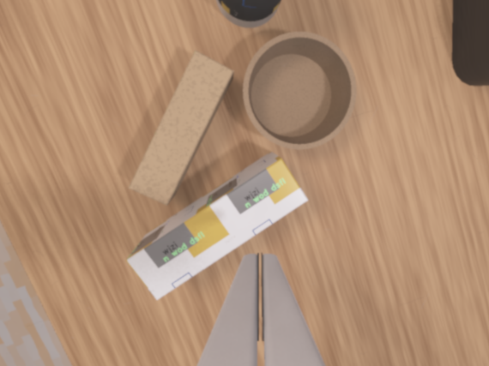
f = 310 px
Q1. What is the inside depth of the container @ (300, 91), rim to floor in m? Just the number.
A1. 0.031

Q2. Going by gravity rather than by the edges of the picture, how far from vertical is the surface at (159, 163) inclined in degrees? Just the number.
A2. 90

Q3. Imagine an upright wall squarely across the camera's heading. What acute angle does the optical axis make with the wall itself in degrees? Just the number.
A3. 11

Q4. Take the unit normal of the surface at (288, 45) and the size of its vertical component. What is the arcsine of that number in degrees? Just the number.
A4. 7

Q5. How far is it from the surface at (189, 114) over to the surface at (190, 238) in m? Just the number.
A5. 0.079

